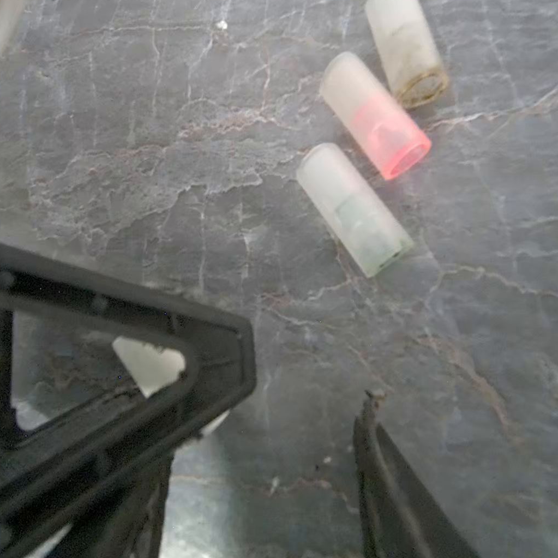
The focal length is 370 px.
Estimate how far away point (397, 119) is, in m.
0.102
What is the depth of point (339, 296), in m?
0.108
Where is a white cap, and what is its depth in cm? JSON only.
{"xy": [356, 215], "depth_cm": 9.9}
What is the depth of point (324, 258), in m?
0.112
